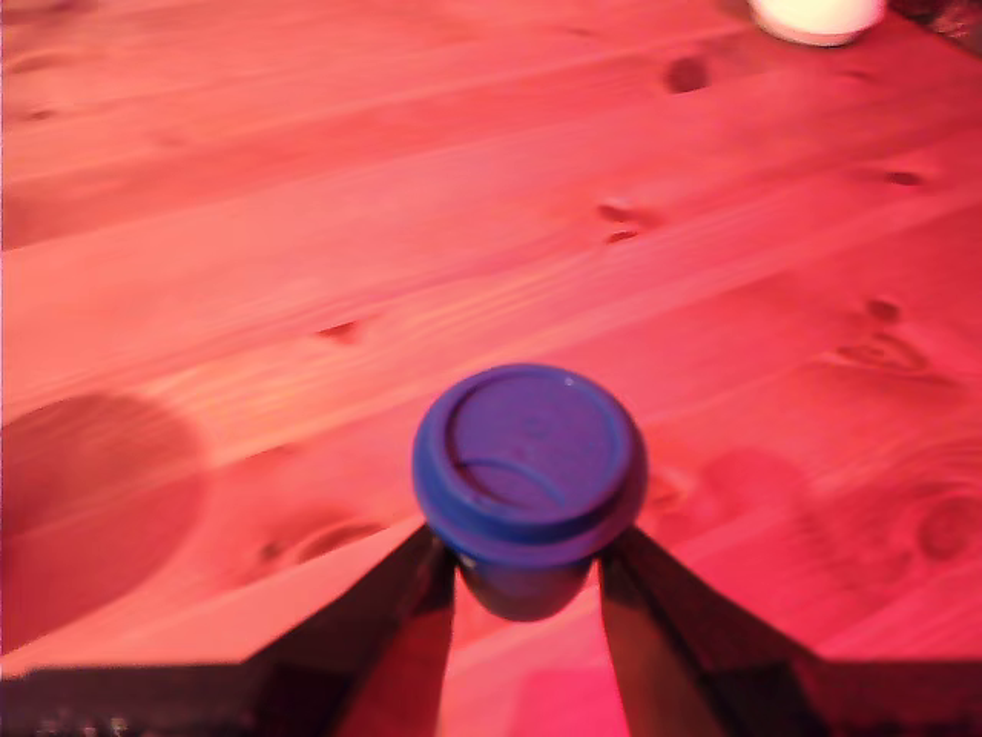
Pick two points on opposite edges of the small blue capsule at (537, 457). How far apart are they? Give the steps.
True size ~ 3.3 cm
Edges: (450, 545), (605, 390)
Apparent size = sqrt((605 - 450)**2 + (545 - 390)**2) = 219 px
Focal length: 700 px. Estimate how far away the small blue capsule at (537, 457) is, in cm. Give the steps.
Depth = focal length * true size / apparent size = 700 * 3.3 / 219 = 10.5 cm
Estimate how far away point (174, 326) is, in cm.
28.3
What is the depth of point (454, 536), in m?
0.096
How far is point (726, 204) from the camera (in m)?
0.350
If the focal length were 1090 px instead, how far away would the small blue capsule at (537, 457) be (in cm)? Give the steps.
Depth = focal length * true size / apparent size = 1090 * 3.3 / 219 = 16.4 cm
